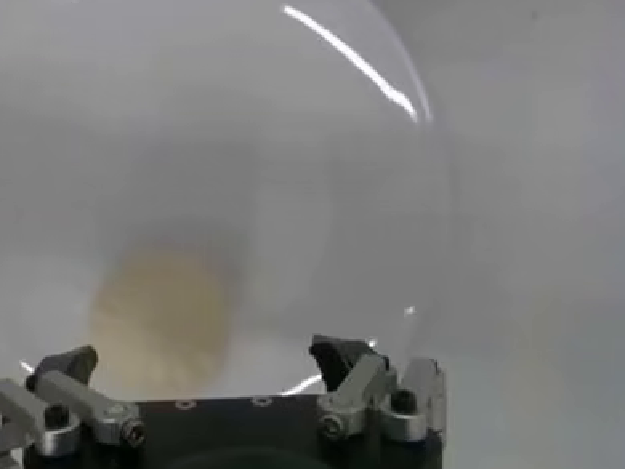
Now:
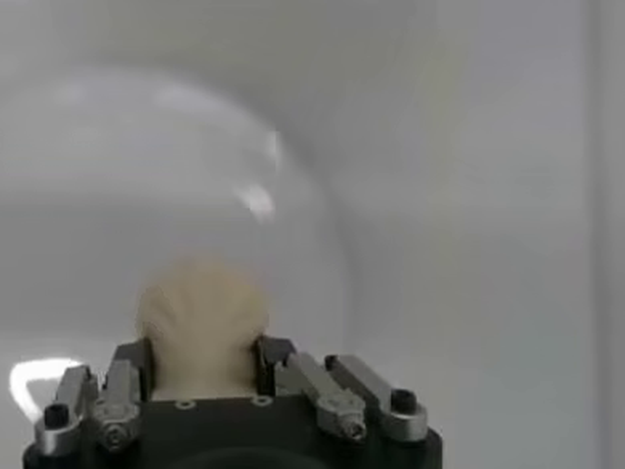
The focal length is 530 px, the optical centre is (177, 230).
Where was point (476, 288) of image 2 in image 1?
[602, 225]
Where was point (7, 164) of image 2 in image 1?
[66, 24]
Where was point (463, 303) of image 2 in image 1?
[584, 240]
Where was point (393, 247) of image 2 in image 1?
[506, 167]
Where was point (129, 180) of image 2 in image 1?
[204, 57]
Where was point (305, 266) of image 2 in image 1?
[402, 177]
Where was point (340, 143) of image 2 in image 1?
[454, 39]
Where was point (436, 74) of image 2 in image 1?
out of view
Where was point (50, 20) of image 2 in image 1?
out of view
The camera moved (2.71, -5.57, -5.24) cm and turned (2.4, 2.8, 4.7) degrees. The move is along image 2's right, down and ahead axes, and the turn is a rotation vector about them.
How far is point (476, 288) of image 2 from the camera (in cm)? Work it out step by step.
Match in image 1: (602, 225)
Lens distortion: small
Without the rotation = (602, 225) rotated by (-2.4, -2.8, -4.7) degrees = (560, 214)
Disparity in x = 560 - 476 = 84 px
Pixels from centre = 560 - 177 = 383 px
Depth = (focal length · move right - pixels from centre · move ahead) / disparity = (530 · 2.71 - 383 · (-5.24)) / 84 = (1436.3 - (-2006.92)) / 84 = 3443.22 / 84 = 41.0 cm
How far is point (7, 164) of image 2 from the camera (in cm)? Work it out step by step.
Match in image 1: (66, 24)
Lens distortion: small
Without the rotation = (66, 24) rotated by (-2.4, -2.8, -4.7) degrees = (25, 58)
Disparity in y = 58 - 164 = -106 px
Pixels from centre = 58 - 230 = -172 px
Depth = (focal length · move down - pixels from centre · move ahead) / disparity = (530 · (-5.57) - (-172) · (-5.24)) / (-106) = (-2952.1 - 901.28) / (-106) = -3853.38 / (-106) = 36.4 cm
